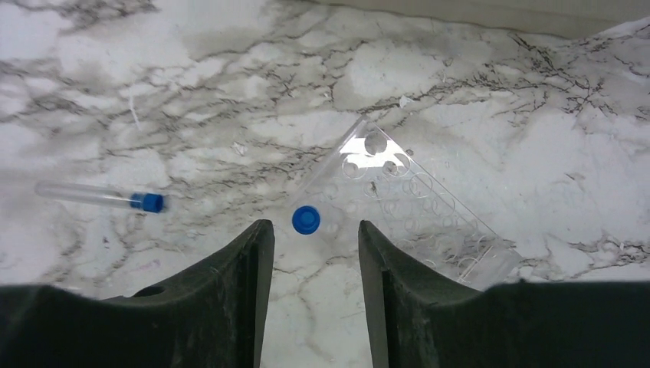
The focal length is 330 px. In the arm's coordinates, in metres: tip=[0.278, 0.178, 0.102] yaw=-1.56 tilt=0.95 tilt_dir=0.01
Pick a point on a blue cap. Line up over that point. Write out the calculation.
Blue cap: pixel (147, 202)
Going straight down, the gripper lands at: (320, 221)
Gap right in the picture ≈ -0.116 m
Gap up in the picture ≈ 0.014 m
Picture right, in the arm's axes = (cos(yaw), sin(yaw)) = (cos(-1.56), sin(-1.56)) = (0.011, -1.000)
Picture up, in the arm's axes = (-sin(yaw), cos(yaw)) = (1.000, 0.011)
Move = gap right × picture right + gap up × picture up = -0.116 × (0.011, -1.000) + 0.014 × (1.000, 0.011) = (0.013, 0.116) m
Goal = tip + move = (0.278, 0.178) + (0.013, 0.116) = (0.291, 0.294) m
Length of the move = √(0.013² + 0.116²) = 0.117 m
Lined up before the move (within 0.02 m)? 0.117 ≥ 0.02, so no
